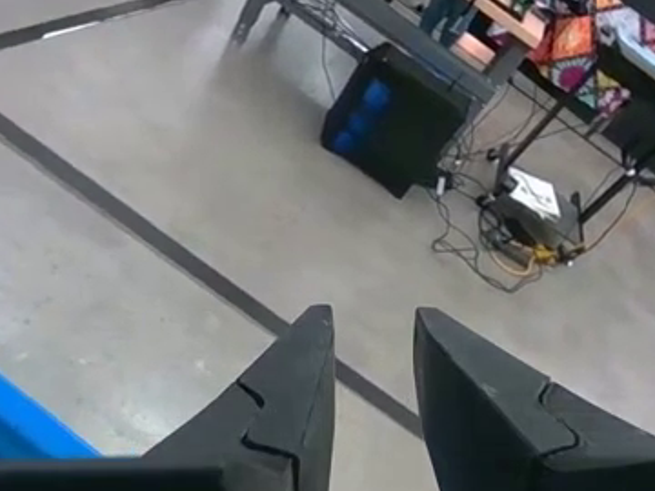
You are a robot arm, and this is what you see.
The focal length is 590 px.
> Please tell me the depth of the room floor at (381, 279) as seen from the camera. Give it in cm. Tell me briefly.
Estimated at 231 cm.
> Please tell me the depth of the spot at pixel (73, 2) as seen from the camera. Give it in cm. Tell me briefly.
Estimated at 264 cm.
> Please tell me the depth of the spot at pixel (328, 171) as seen from the camera. Give it in cm. Tell me briefly.
Estimated at 264 cm.
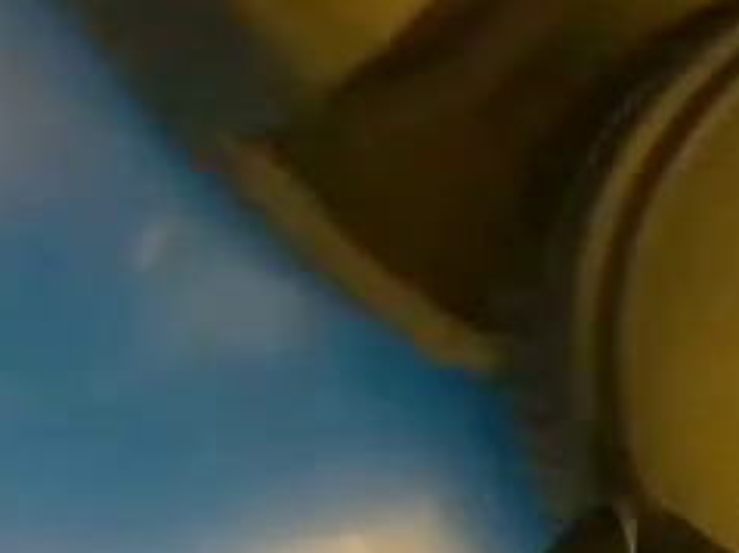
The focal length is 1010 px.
> Please tell me the depth of the spot at pixel (252, 480) as seen from the camera. Give it in cm. Tell me briefly.
Estimated at 15 cm.
> Please tell me the depth of the spot at pixel (641, 223) as seen from the camera. Give it in cm. Tell me briefly.
Estimated at 12 cm.
> Please tell me the depth of the spot at pixel (156, 480) as seen from the camera. Give it in cm. Tell me briefly.
Estimated at 15 cm.
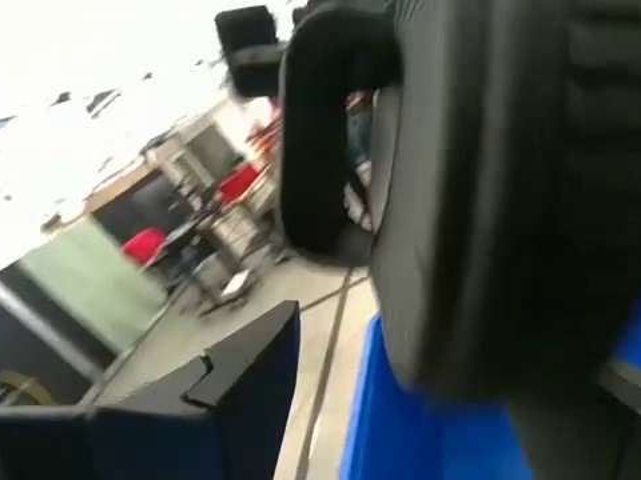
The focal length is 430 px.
> Please tell me the depth of the spot at pixel (243, 370) as seen from the camera. Give it in cm. Tell me briefly.
Estimated at 7 cm.
> Please tell me the depth of the spot at pixel (281, 330) as seen from the camera. Give it in cm. Tell me briefly.
Estimated at 9 cm.
> Please tell me the depth of the spot at pixel (546, 426) as seen from the camera. Give it in cm. Tell me briefly.
Estimated at 7 cm.
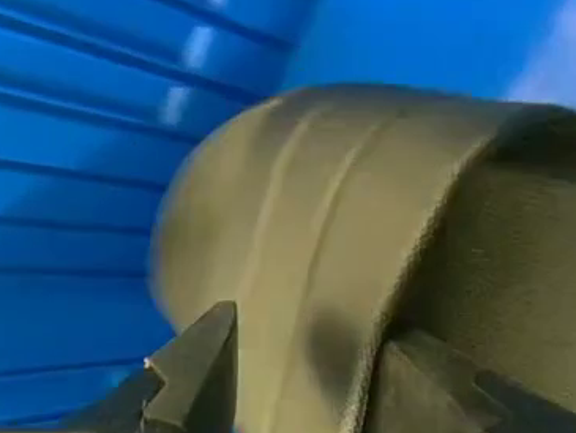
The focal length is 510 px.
> Please tell me the depth of the spot at pixel (445, 26) as seen from the camera. Give it in cm. Tell me briefly.
Estimated at 19 cm.
> Please tell me the depth of the spot at pixel (330, 26) as seen from the camera. Give it in cm. Tell me briefly.
Estimated at 22 cm.
> Please tell me the depth of the spot at pixel (519, 411) as seen from the camera. Give it in cm. Tell me briefly.
Estimated at 6 cm.
